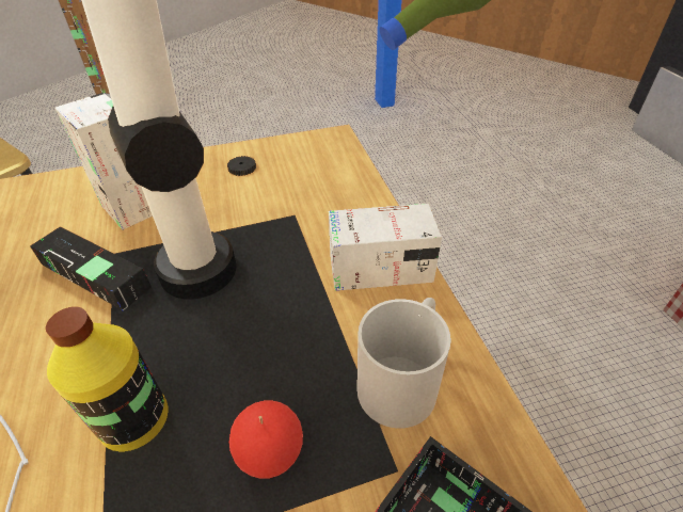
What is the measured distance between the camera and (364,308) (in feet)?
1.864

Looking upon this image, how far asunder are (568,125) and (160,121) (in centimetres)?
239.4

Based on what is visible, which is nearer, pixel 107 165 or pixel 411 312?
pixel 411 312

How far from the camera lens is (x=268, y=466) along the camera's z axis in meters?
0.392

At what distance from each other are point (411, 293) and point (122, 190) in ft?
1.387

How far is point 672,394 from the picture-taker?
128.5 centimetres

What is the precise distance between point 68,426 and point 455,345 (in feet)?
1.357

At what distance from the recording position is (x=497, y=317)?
1.485 metres

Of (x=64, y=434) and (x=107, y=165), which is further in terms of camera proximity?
(x=107, y=165)

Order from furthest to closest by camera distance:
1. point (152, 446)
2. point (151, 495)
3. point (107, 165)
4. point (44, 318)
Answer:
1. point (107, 165)
2. point (44, 318)
3. point (152, 446)
4. point (151, 495)

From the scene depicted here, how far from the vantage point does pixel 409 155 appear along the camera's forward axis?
2.177 meters

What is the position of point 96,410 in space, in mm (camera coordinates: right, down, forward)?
(-205, 129, 389)

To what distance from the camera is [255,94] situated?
8.729 ft

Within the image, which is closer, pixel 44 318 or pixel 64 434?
pixel 64 434

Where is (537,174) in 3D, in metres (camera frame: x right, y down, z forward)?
(0.865, -0.361, 2.050)

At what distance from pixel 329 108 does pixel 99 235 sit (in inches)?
79.82

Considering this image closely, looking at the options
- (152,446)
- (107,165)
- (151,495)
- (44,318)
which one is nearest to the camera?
(151,495)

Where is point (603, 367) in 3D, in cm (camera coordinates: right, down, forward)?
(76.2, 32.4, 134.9)

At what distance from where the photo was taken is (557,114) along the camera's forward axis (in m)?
2.437

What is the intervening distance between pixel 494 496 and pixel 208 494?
9.76 inches

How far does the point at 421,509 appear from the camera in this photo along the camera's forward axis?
1.322 feet

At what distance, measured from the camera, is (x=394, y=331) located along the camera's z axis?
479mm

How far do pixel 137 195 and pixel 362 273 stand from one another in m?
0.351
